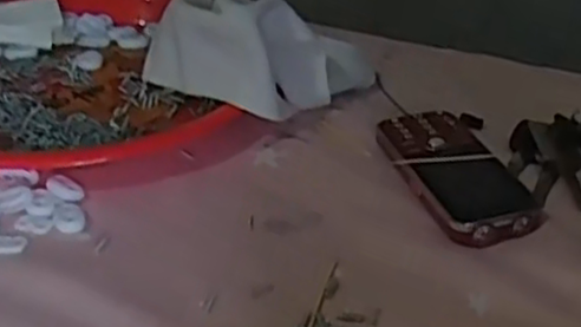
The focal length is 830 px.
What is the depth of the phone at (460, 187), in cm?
47.4
